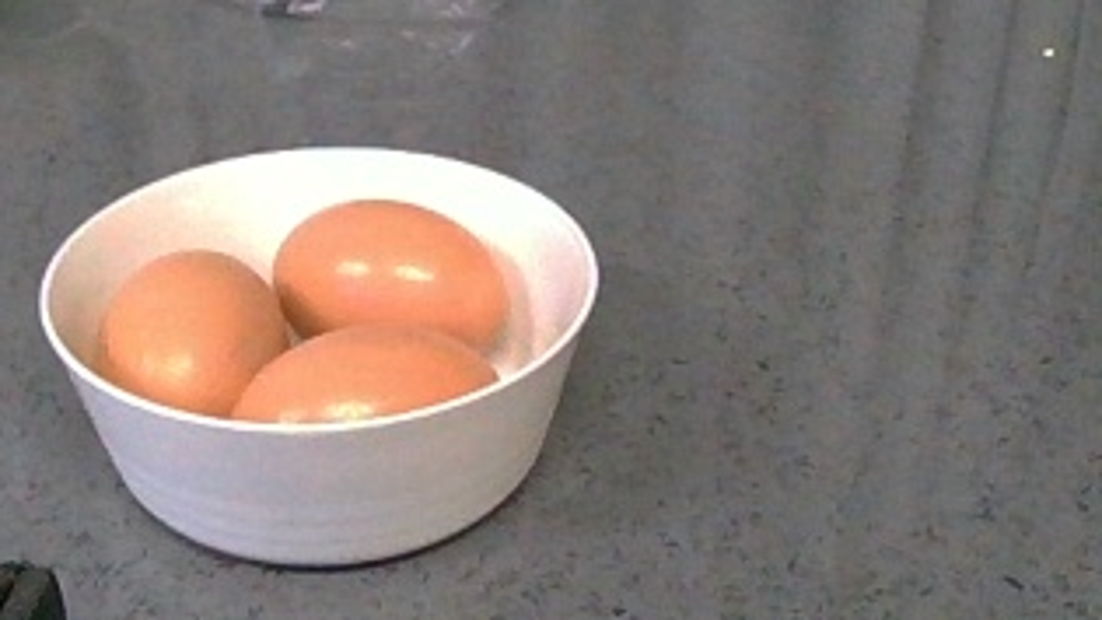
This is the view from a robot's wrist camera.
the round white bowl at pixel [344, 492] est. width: 11 centimetres.
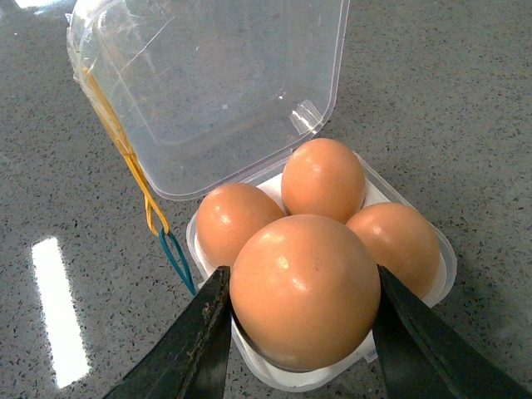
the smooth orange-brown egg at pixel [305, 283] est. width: 4 centimetres.
